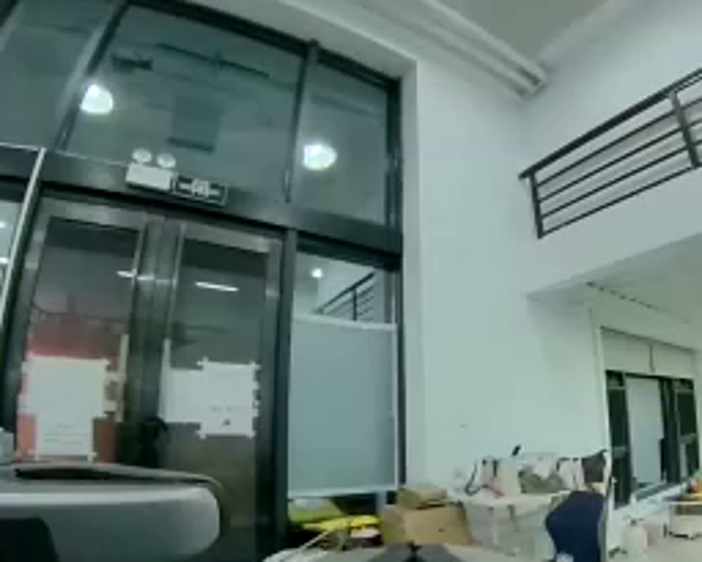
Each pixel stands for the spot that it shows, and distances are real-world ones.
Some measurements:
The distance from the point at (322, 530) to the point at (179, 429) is 1.10 meters.
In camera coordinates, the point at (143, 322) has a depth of 2.55 meters.
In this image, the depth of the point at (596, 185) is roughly 3.39 meters.
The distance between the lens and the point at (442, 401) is 3.00 meters.
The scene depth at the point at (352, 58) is 3.97 meters.
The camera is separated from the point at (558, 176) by 3.78 meters.
